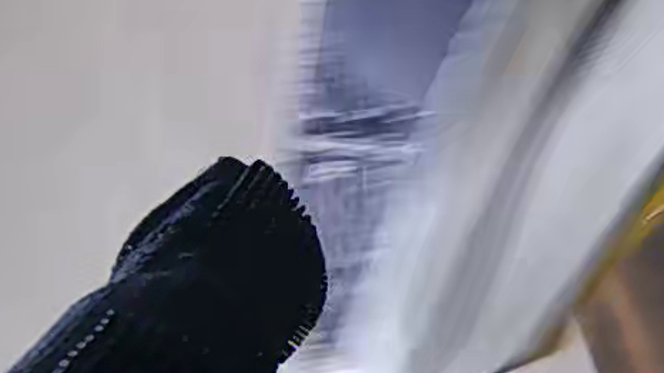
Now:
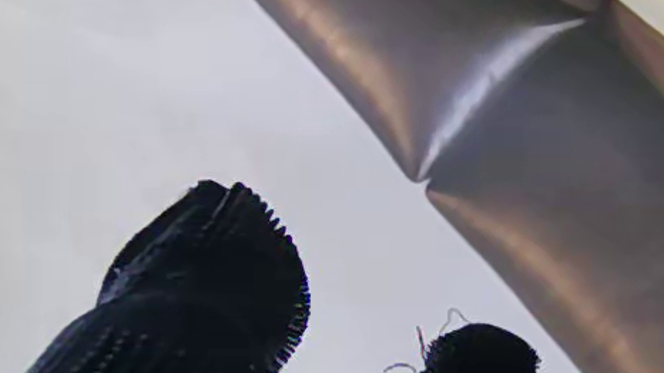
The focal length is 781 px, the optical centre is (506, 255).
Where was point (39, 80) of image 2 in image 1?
out of view
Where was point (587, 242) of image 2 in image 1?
out of view
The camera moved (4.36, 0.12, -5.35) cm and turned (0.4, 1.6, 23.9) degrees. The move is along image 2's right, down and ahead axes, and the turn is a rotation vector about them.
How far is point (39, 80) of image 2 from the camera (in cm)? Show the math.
Match in image 1: out of view, so can't triangulate
Depth ≈ 74.3 cm
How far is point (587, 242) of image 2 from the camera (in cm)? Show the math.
Match in image 1: out of view, so can't triangulate
Depth ≈ 57.7 cm
